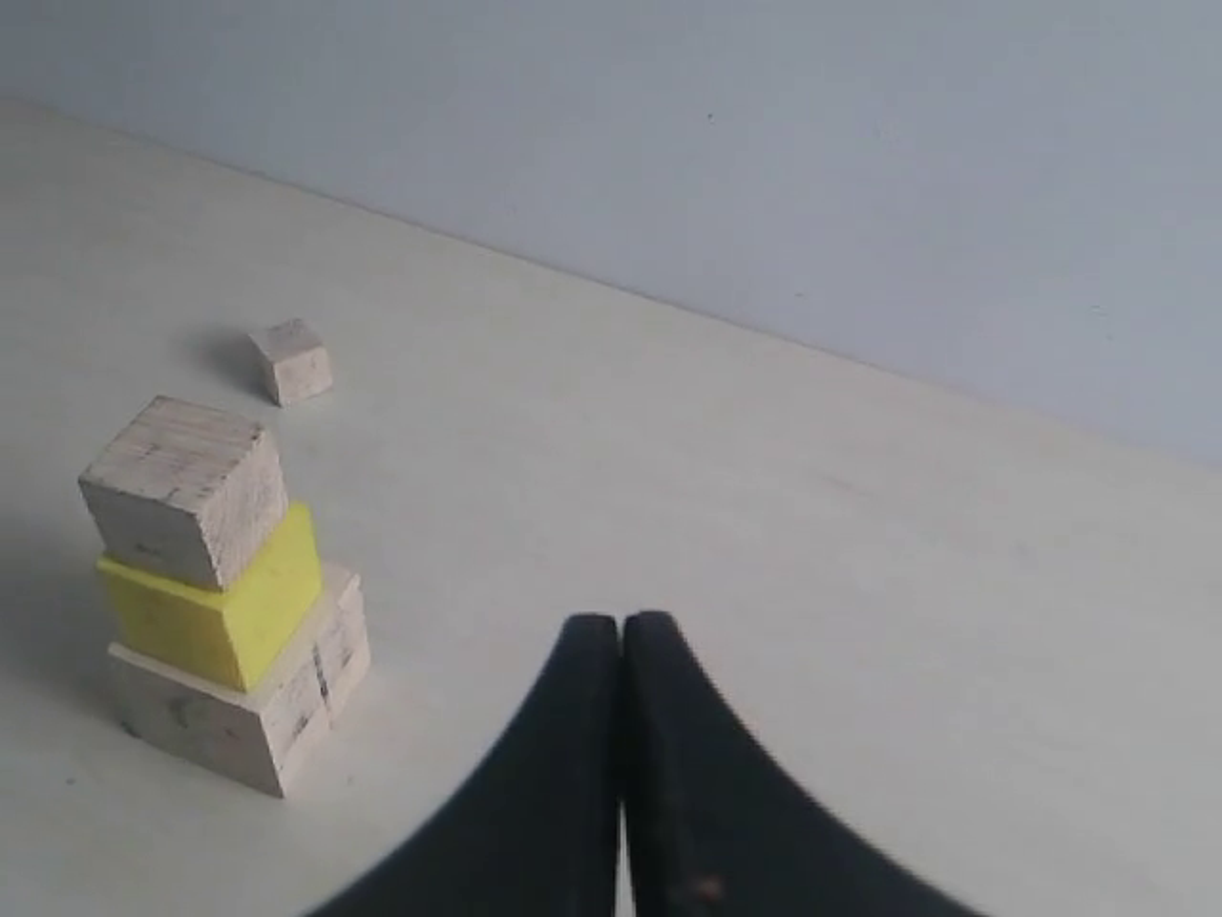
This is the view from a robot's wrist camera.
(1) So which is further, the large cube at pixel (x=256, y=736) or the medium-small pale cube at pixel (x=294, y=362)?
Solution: the medium-small pale cube
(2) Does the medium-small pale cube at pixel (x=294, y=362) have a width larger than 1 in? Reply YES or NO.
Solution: YES
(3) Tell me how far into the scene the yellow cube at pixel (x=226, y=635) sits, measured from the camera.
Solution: 15 in
